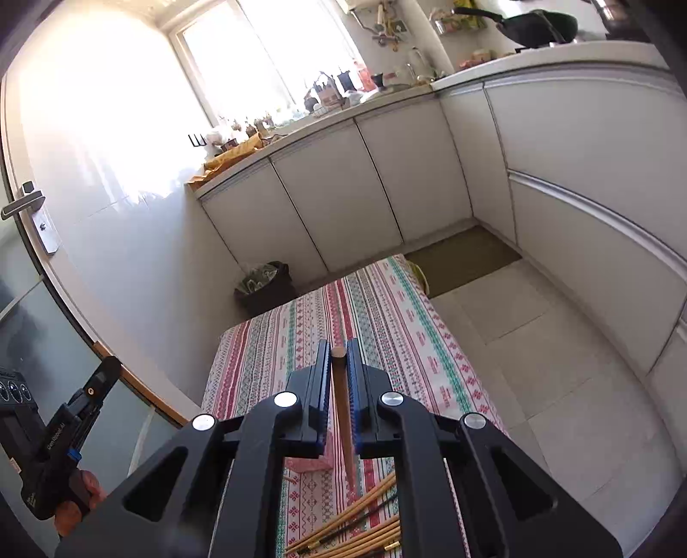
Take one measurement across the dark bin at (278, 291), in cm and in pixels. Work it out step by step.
True span ≈ 26.0 cm
Edge pixels: (237, 300), (290, 276)
Span in the image = √((290 − 237)² + (300 − 276)²) = 58 px
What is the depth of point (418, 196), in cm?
114.9
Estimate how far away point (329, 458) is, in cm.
34.5
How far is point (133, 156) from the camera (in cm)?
69.6
